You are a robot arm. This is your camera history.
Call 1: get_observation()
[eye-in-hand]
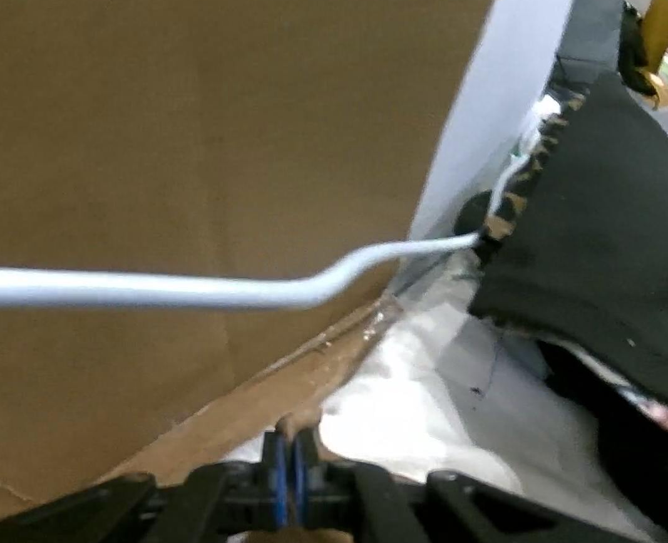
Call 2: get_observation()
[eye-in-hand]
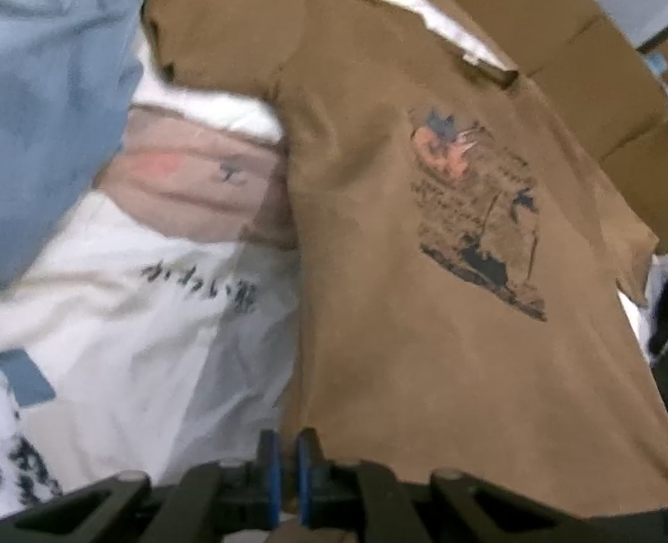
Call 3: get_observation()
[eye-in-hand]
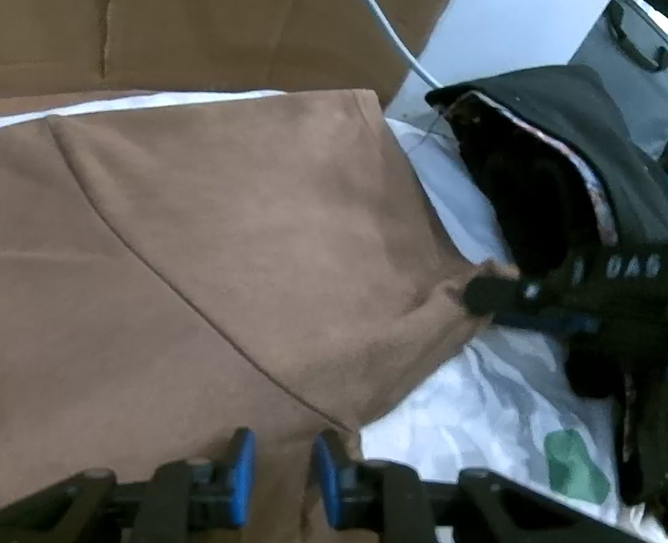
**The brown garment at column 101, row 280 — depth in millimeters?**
about 161 mm

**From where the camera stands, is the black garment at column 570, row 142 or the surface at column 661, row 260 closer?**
the surface at column 661, row 260

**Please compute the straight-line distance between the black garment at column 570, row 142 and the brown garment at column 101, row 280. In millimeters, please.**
about 243 mm

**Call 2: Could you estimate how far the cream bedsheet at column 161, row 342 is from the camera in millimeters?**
about 307 mm

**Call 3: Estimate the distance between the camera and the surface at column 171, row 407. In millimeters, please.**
about 139 mm

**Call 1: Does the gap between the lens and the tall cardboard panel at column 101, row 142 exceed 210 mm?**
nope

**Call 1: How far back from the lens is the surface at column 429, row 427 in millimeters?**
about 193 mm

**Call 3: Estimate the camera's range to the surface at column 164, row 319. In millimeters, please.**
about 161 mm

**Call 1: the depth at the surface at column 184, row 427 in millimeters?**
about 209 mm

